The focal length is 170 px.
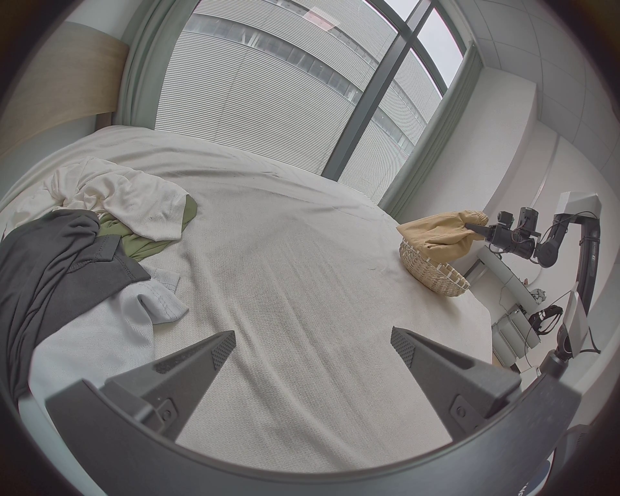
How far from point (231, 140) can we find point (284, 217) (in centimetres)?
94.7

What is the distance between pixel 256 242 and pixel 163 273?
0.514 ft

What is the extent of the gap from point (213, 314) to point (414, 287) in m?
0.468

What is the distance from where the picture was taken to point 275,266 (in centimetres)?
26.2

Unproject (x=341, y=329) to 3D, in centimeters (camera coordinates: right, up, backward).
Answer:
(4.6, -11.5, -22.1)

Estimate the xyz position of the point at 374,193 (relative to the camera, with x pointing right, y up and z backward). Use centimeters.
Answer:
(68.5, 58.3, -165.9)

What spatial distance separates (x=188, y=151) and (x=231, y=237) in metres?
0.515

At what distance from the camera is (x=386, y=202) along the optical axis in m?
1.689

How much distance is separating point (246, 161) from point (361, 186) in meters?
1.201

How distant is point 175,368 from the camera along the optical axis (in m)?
0.041

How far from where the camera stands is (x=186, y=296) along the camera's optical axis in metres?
0.158

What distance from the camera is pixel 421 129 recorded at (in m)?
1.300

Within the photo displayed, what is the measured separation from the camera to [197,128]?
775mm

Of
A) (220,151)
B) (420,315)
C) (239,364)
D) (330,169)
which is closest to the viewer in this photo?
(239,364)

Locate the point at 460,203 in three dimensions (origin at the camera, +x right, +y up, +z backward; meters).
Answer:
(1.627, 0.476, -1.380)

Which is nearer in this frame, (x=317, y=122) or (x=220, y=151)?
(x=220, y=151)

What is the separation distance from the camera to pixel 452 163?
4.541 feet

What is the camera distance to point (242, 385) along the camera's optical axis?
0.120 meters

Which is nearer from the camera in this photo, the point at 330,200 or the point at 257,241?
the point at 257,241

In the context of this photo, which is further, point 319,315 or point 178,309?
point 319,315

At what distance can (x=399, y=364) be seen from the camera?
0.672 feet

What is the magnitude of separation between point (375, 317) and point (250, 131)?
1.238 meters

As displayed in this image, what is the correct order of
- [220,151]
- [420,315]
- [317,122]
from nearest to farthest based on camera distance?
[420,315] < [220,151] < [317,122]
